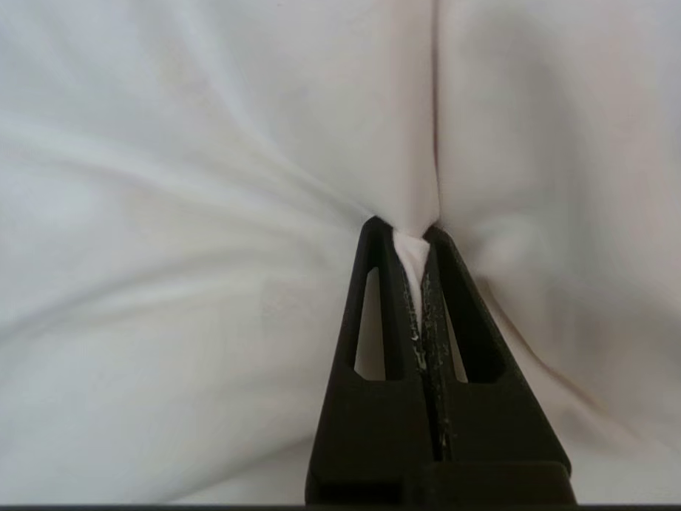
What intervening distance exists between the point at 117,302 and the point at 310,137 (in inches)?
3.57

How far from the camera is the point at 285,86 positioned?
0.158 meters

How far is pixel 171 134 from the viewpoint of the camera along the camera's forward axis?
0.560ft

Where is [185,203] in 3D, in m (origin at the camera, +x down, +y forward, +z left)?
(-0.019, 0.176, 0.056)

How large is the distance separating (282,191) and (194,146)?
0.114 feet

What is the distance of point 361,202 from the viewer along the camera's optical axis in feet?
0.521

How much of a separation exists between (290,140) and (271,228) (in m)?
0.031

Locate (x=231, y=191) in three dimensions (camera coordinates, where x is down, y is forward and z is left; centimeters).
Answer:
(-2.3, 17.3, 3.9)

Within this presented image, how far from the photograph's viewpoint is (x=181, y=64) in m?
0.162

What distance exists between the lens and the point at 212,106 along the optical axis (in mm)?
166

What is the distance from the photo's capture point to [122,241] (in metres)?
0.173

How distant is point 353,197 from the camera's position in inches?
6.31

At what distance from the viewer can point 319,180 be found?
0.165 meters

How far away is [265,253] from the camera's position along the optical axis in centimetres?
16.9

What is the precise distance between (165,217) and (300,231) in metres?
0.050

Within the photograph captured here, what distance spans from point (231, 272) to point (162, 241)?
0.093ft

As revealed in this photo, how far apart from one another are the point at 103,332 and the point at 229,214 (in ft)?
0.200

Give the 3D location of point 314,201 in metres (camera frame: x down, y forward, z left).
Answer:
(-0.019, 0.167, 0.009)
